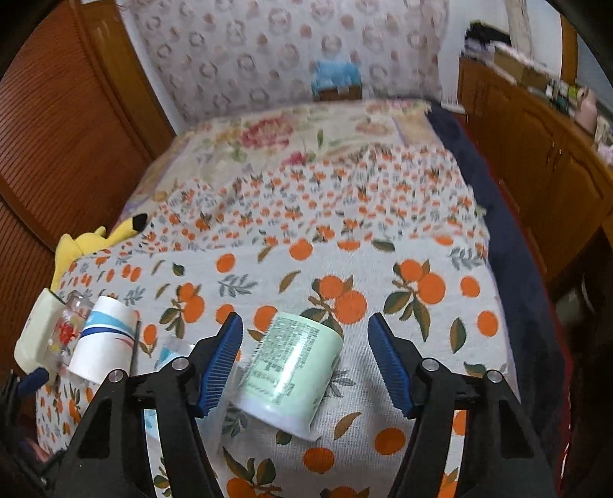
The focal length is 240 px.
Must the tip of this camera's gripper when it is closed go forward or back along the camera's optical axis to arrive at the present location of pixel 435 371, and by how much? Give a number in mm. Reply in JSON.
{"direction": "back", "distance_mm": 61}

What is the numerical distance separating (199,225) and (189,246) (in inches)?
3.10

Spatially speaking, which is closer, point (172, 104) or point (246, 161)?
point (246, 161)

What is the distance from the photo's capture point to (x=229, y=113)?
1.682 metres

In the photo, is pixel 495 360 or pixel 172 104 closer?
pixel 495 360

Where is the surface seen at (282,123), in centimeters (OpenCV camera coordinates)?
(-10.2, -60.9, 94.4)

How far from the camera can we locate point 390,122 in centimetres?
82.4

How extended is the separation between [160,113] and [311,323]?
2.304 m

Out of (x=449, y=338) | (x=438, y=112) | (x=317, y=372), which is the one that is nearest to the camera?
(x=317, y=372)

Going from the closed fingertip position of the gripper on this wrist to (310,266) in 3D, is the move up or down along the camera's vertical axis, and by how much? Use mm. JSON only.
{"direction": "up", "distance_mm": 29}

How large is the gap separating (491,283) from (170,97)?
238.4 centimetres

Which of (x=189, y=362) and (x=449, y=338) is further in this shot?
(x=449, y=338)

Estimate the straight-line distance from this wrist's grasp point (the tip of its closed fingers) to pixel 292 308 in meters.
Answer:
0.052

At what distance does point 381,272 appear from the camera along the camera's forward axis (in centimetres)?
18.2

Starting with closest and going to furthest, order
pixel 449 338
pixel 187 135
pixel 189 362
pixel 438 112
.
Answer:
pixel 189 362 < pixel 449 338 < pixel 438 112 < pixel 187 135

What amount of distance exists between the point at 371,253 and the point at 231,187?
633 millimetres

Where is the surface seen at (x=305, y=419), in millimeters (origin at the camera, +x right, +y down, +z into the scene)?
(0, 79, 96)

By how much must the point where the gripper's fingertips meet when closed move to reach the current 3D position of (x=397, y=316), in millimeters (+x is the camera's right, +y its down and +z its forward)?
(66, 7, 31)

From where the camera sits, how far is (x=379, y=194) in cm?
58.6

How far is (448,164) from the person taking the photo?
60.7 centimetres

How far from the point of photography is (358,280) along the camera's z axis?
18.3cm

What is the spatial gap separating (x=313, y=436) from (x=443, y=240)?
0.188 m

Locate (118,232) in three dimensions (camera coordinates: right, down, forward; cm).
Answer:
(-59.4, -8.0, 57.5)

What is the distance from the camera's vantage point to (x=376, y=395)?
134 mm

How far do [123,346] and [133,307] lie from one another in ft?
0.217

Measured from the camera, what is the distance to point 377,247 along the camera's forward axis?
195 mm

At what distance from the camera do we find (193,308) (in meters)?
0.196
